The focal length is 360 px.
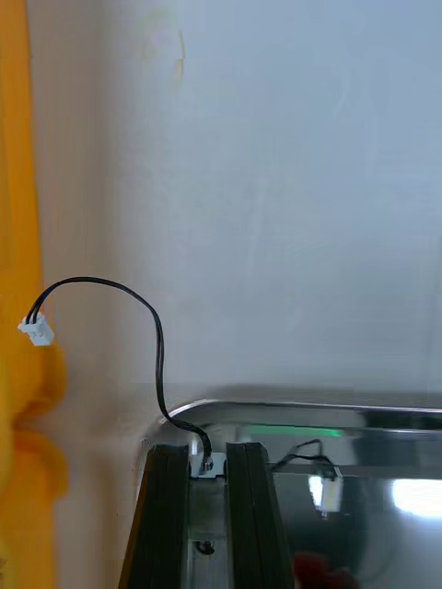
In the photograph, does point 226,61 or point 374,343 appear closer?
point 226,61

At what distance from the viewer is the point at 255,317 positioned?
192mm

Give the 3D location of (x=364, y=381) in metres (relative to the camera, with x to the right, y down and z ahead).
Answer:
(0.083, 0.052, 0.197)

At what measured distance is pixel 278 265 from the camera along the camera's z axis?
0.616 ft

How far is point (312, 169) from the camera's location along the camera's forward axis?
0.591 ft

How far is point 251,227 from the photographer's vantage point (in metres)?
0.185

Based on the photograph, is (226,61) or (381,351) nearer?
(226,61)

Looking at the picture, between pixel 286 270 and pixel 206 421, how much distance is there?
0.277 ft

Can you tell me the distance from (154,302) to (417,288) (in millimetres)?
139

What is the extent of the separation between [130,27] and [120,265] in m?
0.115

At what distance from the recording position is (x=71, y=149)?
0.593 ft

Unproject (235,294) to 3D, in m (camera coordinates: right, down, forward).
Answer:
(0.012, 0.005, 0.191)

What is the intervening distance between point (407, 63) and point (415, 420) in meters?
0.173

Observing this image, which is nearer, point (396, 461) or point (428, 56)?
point (428, 56)

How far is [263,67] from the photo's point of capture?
0.173 metres

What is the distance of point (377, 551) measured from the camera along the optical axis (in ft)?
0.701

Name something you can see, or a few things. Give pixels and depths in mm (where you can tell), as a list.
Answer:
- thin black cable [158, 340]
- shiny metal tray [303, 406]: 167 mm

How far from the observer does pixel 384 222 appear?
184mm
